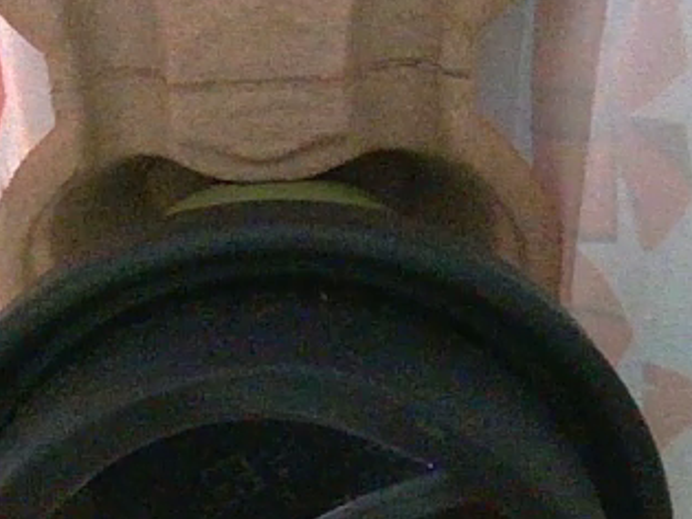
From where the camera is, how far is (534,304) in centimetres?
8.9

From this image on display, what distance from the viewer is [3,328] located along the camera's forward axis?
8.5cm

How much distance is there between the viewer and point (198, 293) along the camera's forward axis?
0.09 m

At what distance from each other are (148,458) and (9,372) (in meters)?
0.02

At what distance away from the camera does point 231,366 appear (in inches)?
2.89

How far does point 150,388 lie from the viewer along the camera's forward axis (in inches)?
2.85

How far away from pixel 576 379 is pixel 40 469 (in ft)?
0.18

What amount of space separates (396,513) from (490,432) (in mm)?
11

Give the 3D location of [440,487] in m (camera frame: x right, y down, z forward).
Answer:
(0.008, 0.020, 0.077)

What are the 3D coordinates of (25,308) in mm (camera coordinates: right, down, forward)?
(-33, 5, 85)

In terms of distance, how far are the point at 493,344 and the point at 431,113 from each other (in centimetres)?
6.5

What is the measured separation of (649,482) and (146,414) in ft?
0.19

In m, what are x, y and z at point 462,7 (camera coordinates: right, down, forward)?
(0.018, -0.039, 0.138)

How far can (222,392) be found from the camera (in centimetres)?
7.2

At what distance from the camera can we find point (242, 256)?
0.281 feet

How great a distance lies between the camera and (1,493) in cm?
7.2

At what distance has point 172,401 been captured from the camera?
72 millimetres

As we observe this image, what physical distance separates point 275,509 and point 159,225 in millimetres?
31
